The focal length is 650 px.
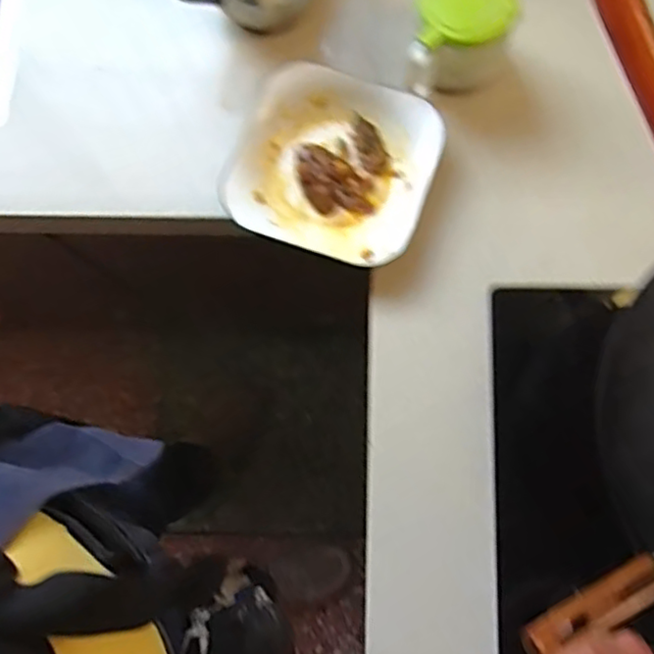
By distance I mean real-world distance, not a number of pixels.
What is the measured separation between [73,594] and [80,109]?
0.570m

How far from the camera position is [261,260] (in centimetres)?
133.2

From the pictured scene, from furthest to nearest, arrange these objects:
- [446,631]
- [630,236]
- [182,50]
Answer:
[182,50], [630,236], [446,631]

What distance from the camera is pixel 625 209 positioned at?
63.6cm

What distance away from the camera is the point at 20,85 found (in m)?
0.726

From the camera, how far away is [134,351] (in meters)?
1.459

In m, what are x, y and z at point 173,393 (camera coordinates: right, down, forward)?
(-0.333, 0.145, 1.455)

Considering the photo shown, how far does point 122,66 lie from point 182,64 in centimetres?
6.5

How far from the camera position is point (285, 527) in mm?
1361

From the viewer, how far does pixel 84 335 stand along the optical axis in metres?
1.456

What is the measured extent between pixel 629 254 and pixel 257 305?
2.859 ft

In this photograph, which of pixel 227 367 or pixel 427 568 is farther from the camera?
pixel 227 367

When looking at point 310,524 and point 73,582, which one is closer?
point 73,582

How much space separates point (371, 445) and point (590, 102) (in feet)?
1.401

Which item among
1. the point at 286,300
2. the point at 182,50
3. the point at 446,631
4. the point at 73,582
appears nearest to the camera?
the point at 73,582

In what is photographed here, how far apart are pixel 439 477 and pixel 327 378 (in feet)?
2.507

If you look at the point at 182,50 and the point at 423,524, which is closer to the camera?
the point at 423,524

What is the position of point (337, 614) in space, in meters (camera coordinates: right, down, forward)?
(0.025, 0.579, 1.314)

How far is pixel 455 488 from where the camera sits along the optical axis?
59.9 cm

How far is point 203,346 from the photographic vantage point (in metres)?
1.424

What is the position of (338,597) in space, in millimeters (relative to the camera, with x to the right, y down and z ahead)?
(27, 547, 1319)

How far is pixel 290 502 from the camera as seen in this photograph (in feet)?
4.490
